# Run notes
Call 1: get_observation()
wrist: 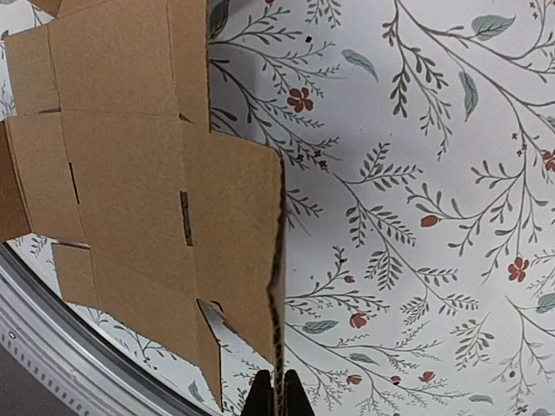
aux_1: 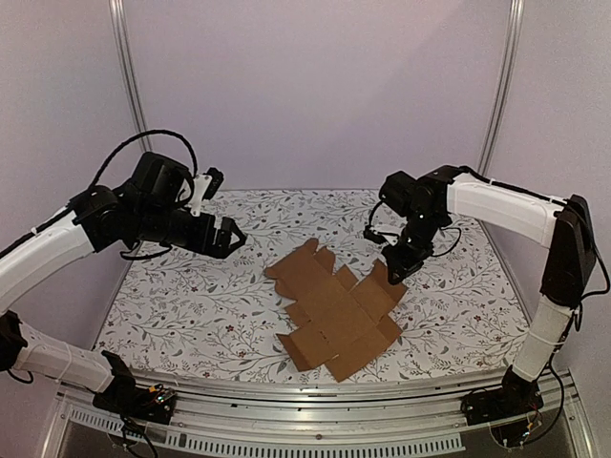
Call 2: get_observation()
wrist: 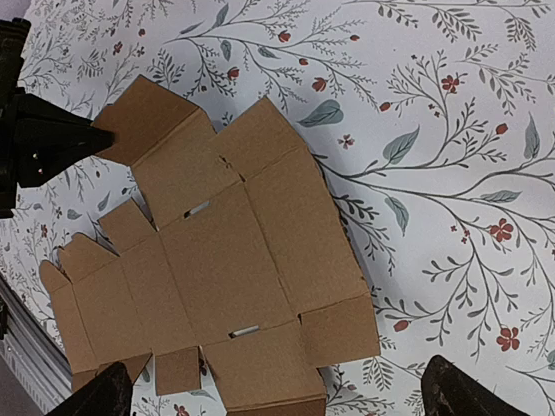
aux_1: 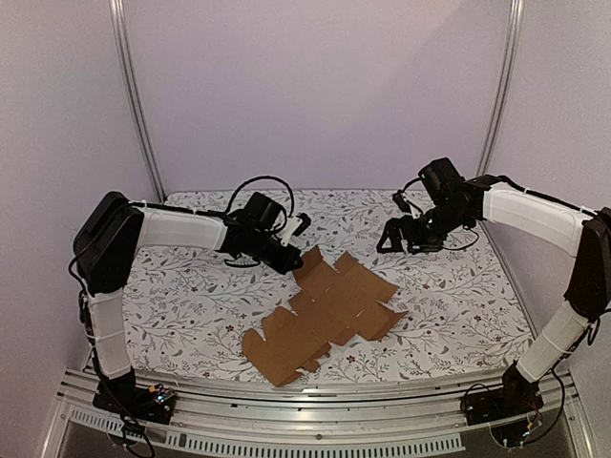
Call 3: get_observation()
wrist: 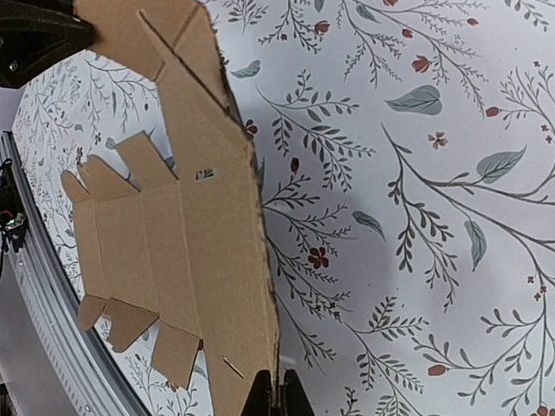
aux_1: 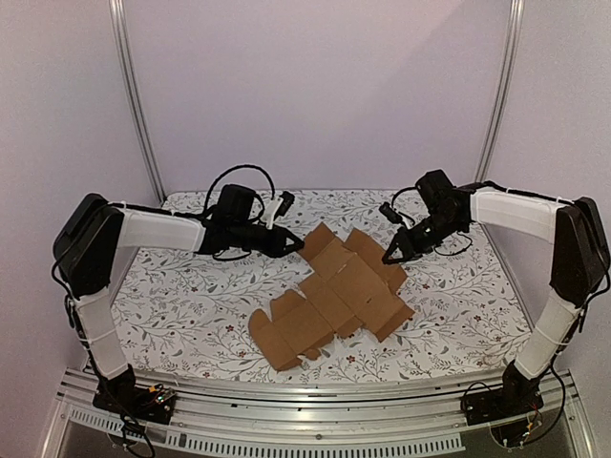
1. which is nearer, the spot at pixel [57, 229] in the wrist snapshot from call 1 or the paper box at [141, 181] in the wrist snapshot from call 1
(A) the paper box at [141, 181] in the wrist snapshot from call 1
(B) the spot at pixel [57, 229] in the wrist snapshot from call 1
(A) the paper box at [141, 181] in the wrist snapshot from call 1
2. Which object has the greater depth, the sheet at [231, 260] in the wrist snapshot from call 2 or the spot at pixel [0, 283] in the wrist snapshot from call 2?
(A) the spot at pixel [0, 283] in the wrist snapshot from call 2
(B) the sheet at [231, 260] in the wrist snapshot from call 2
(A) the spot at pixel [0, 283] in the wrist snapshot from call 2
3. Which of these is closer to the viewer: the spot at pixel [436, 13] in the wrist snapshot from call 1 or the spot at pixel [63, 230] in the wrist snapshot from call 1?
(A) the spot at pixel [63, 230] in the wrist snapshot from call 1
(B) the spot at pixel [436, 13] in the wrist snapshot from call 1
(B) the spot at pixel [436, 13] in the wrist snapshot from call 1
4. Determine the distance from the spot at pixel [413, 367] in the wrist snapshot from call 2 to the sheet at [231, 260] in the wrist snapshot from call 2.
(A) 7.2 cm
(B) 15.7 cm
(B) 15.7 cm
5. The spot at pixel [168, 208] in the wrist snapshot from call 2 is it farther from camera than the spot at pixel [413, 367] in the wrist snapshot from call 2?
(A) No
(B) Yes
(B) Yes
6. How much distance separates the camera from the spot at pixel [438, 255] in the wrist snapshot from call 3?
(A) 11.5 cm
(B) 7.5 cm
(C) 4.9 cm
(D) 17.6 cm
(D) 17.6 cm
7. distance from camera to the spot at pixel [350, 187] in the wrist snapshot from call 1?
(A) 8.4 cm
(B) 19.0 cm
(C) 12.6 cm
(B) 19.0 cm
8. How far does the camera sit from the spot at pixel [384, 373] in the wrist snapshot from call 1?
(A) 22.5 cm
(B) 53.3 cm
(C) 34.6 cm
(A) 22.5 cm
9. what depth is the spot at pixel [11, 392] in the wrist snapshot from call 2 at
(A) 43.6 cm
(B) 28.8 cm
(A) 43.6 cm
